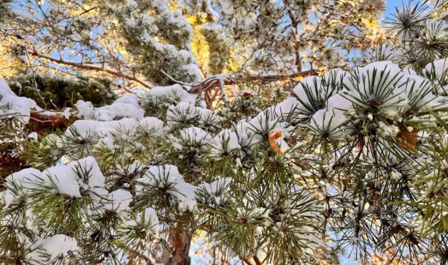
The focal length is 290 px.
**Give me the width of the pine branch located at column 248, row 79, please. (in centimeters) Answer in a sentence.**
Side to side, the width of the pine branch located at column 248, row 79 is about 2.6 cm.

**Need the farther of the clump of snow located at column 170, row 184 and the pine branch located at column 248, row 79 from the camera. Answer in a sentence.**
Of the clump of snow located at column 170, row 184 and the pine branch located at column 248, row 79, the one sitting further away is the pine branch.

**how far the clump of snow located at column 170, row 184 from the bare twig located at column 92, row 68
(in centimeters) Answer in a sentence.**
The clump of snow located at column 170, row 184 and the bare twig located at column 92, row 68 are 147.5 cm apart.

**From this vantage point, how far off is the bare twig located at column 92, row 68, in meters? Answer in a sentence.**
Looking through the camera, the bare twig located at column 92, row 68 is about 1.775 m away.

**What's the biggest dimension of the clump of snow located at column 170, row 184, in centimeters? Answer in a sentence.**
The longest side of the clump of snow located at column 170, row 184 is approximately 11.7 cm.

